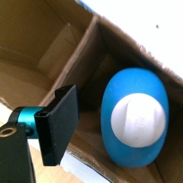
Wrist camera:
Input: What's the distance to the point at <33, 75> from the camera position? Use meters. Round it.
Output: I'd estimate 0.25 m.
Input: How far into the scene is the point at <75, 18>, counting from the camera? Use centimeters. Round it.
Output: About 22 cm.
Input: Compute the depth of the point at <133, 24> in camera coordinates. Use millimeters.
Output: 279 mm, roughly.
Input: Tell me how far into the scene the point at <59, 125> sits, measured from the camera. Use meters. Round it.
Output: The camera is 0.08 m from the point at <59, 125>.
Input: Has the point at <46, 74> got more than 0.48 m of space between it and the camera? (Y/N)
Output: N
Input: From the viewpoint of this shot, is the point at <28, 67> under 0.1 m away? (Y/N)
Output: N
